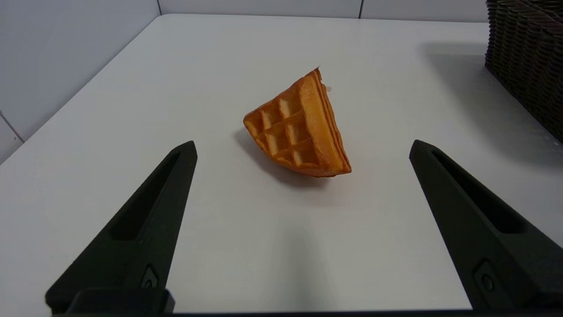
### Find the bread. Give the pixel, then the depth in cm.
(301, 127), 22.8 cm

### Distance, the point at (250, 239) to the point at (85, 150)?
19.5 cm

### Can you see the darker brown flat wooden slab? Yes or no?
no

